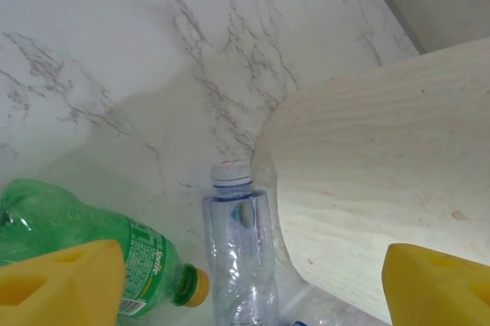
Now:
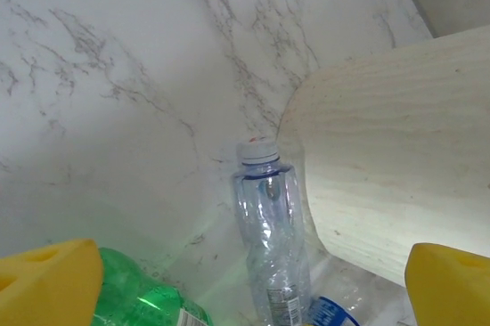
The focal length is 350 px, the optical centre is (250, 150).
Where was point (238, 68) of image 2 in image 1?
[209, 90]
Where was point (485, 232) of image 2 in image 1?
hidden
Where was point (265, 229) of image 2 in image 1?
[231, 255]
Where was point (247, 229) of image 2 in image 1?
[214, 256]
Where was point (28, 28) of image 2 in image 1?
out of view
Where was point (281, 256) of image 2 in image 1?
[247, 286]
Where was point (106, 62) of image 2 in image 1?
[64, 85]
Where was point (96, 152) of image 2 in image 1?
[51, 177]
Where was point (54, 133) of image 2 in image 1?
[5, 157]
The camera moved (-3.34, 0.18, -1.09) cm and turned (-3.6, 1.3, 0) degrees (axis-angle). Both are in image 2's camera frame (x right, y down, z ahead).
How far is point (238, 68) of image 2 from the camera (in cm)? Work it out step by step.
Match in image 1: (209, 90)
Lens distortion: small
Without the rotation = (209, 90) rotated by (3.6, -1.3, 0) degrees = (200, 67)
Parallax in x = 200 − 238 = -38 px
Pixels from centre = 200 − 250 = -50 px
Depth = (focal length × move right − pixels from centre × move ahead) / parallax = (350 × (-3.34) − (-50) × (-1.09)) / (-38) = (-1169 − 54.5) / (-38) = -1223.5 / (-38) = 32.2 cm
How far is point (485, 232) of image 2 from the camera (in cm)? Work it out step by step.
Match in image 1: hidden, so can't triangulate
Estimated depth ≈ 19.5 cm
